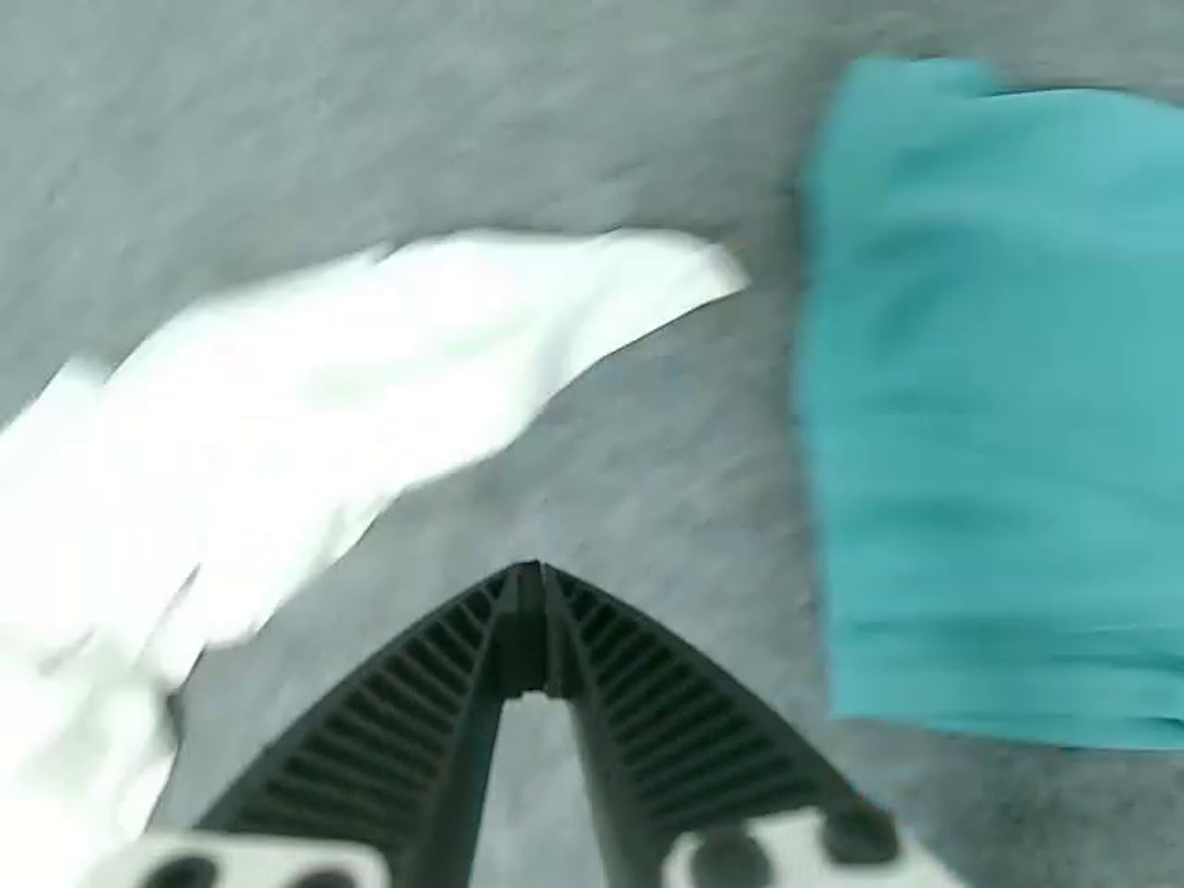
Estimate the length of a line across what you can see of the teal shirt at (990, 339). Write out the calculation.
Physical span ≈ 21.1 cm
Endpoints: (990, 73), (990, 735)
Apparent span = 735 - 73 = 662 px
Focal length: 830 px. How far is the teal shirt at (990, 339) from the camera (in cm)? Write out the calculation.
Distance from the camera = focal length · physical span / apparent span = 830 · 21.1 / 662 = 26.5 cm
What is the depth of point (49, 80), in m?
0.311
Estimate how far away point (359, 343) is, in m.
0.257
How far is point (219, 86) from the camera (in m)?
0.302
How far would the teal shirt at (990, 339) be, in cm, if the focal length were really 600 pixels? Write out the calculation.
Distance from the camera = focal length · physical span / apparent span = 600 · 21.1 / 662 = 19.1 cm
